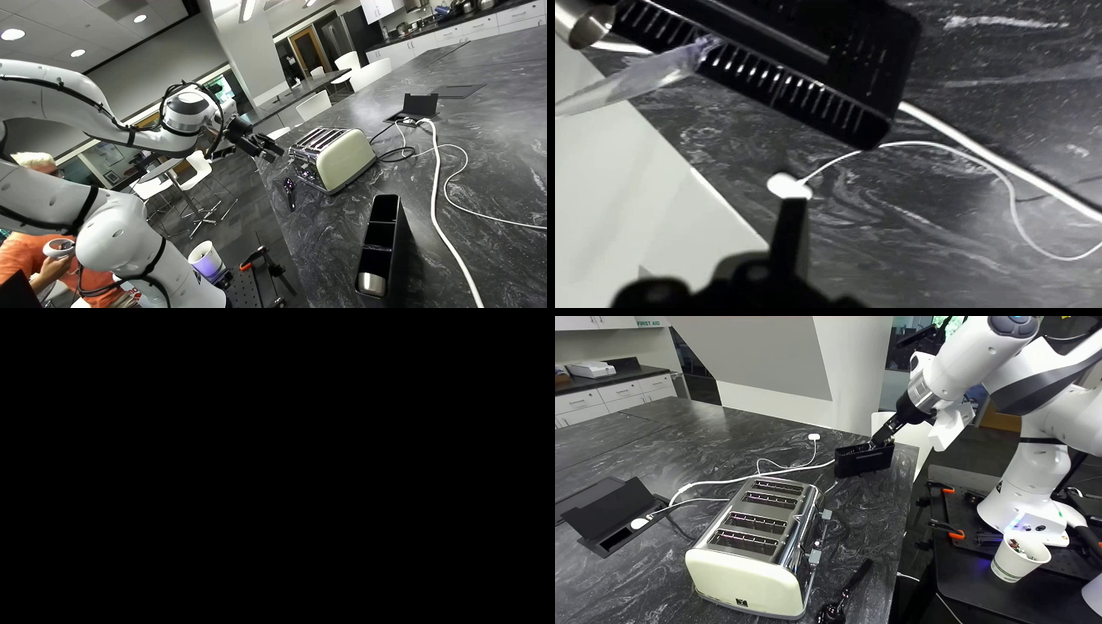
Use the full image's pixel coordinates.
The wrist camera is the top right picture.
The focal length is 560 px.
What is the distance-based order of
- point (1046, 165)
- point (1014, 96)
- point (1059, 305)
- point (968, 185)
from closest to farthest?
point (1014, 96)
point (1046, 165)
point (968, 185)
point (1059, 305)

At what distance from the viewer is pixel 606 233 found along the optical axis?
82.8 cm

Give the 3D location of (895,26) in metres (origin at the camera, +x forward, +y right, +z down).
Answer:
(0.474, 0.057, -0.109)

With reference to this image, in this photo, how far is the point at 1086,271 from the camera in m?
0.768

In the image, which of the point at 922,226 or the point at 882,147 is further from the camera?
the point at 922,226

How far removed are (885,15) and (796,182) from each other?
37.0 cm

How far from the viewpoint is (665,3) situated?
40.8 cm

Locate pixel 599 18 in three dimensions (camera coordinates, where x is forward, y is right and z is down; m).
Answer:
(0.430, -0.173, -0.103)

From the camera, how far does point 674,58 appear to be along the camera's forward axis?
16.28 inches

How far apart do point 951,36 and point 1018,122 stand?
0.420 ft

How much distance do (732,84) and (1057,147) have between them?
13.37 inches

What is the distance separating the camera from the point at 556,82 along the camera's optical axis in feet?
3.970

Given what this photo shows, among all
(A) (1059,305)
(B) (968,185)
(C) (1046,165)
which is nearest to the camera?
(C) (1046,165)

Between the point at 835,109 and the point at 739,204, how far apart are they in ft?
1.579

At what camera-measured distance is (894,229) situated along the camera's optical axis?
83.0 cm

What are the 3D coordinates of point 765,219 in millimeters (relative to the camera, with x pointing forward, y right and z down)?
(947, -106, 111)

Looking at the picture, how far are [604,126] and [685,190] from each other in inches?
10.24

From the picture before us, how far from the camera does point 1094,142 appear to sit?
1.806ft

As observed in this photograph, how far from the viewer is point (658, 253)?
0.809 m

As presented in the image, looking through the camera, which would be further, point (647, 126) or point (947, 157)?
point (647, 126)

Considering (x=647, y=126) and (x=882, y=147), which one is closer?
(x=882, y=147)

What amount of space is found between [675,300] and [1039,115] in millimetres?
501

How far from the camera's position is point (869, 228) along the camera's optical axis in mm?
849
